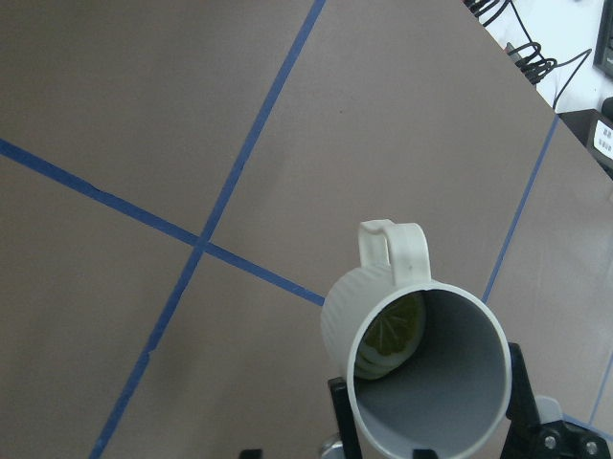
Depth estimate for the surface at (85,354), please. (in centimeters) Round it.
About 36 cm.
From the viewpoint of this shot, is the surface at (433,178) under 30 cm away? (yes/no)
No.
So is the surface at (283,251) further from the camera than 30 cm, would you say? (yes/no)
Yes.
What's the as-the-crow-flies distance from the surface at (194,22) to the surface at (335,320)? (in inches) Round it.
About 11 in.
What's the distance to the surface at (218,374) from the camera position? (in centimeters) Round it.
About 42 cm.
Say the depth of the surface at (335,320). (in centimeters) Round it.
About 25 cm.
